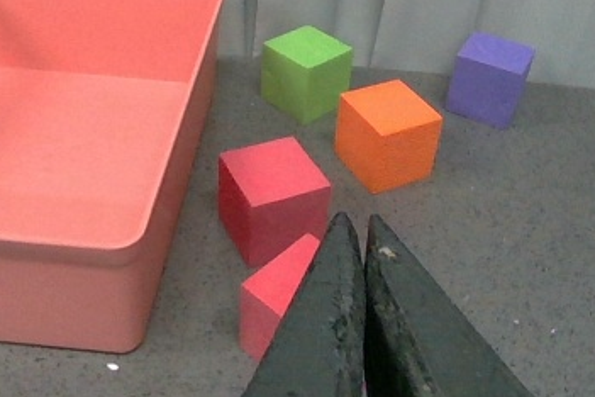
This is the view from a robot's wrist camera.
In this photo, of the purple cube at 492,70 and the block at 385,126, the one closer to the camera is the block.
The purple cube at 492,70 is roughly 6.3 centimetres across.
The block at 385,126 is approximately 9.1 centimetres in width.
